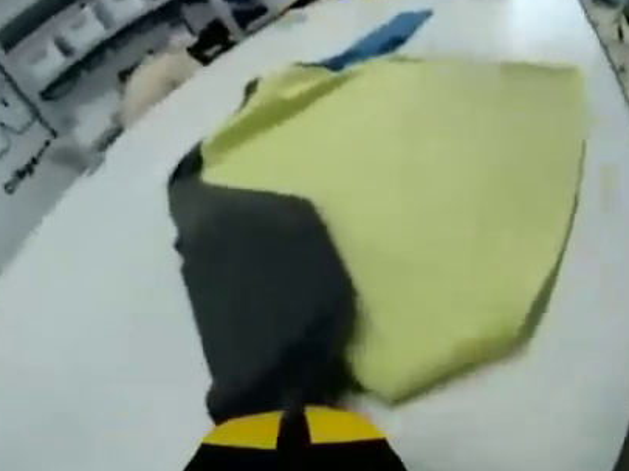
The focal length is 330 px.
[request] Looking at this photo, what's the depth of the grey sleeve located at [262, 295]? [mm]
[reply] 200
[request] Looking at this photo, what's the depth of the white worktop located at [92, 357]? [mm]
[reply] 239
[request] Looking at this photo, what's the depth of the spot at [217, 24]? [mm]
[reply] 2438
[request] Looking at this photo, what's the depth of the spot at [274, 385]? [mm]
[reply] 152
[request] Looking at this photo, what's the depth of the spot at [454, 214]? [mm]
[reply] 196
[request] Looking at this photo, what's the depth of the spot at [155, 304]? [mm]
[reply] 254
